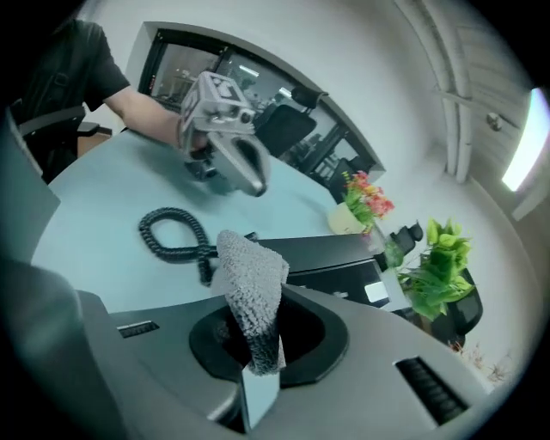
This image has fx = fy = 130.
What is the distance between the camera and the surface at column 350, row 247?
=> 18.2 cm
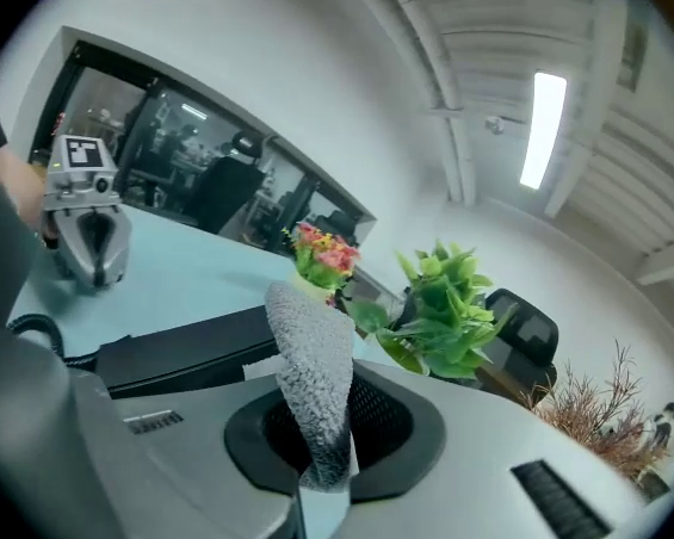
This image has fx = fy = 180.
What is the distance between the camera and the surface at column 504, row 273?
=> 205.9 cm
